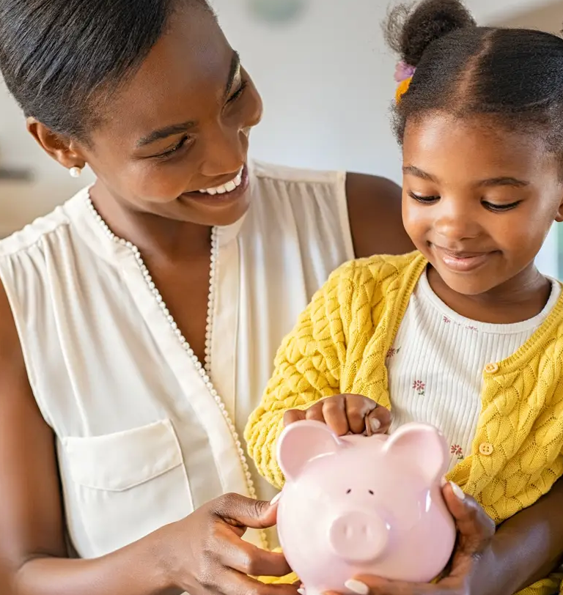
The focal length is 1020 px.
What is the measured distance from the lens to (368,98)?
20.3 feet

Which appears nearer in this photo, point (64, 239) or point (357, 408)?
point (357, 408)

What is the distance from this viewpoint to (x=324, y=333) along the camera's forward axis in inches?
51.4

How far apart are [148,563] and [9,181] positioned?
4.90m

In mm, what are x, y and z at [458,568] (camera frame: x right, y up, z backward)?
(172, -263, -980)

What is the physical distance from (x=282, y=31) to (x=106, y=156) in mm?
4906

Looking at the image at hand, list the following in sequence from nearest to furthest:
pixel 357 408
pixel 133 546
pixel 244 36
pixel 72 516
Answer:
pixel 357 408
pixel 133 546
pixel 72 516
pixel 244 36

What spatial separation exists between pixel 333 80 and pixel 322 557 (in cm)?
545

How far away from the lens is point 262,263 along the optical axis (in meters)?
1.59

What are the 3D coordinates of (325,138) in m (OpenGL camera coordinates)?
(0.26, 0.96, -6.16)

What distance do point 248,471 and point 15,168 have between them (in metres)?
4.80

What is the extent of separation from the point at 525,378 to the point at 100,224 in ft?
2.30

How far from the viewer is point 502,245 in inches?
44.9

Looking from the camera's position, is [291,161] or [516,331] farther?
[291,161]

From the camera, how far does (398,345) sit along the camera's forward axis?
1.30 m

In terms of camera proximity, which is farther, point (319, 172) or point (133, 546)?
point (319, 172)

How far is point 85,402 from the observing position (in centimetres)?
147

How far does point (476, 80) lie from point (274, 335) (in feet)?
1.85

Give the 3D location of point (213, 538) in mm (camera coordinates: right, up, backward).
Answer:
(-73, -258, -1092)

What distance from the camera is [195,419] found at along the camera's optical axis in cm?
149

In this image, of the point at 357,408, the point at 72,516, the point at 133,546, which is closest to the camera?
the point at 357,408

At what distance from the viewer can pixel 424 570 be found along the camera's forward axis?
3.09ft

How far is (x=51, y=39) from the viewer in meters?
1.32
